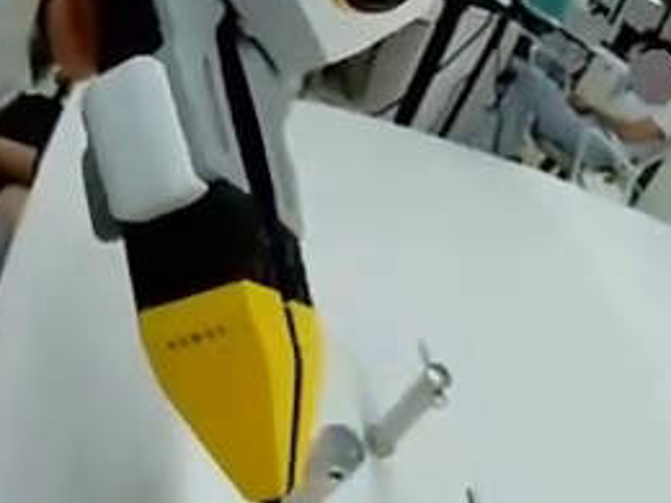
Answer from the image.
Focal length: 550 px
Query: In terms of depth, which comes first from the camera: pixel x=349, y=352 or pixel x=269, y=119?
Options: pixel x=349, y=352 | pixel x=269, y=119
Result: pixel x=269, y=119
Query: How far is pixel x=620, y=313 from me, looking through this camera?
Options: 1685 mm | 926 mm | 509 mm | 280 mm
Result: 509 mm
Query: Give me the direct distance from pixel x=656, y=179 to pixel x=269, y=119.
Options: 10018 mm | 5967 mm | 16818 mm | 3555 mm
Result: 3555 mm
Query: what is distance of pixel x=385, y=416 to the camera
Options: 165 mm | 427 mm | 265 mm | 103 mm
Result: 265 mm
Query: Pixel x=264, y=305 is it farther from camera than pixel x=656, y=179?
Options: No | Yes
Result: No
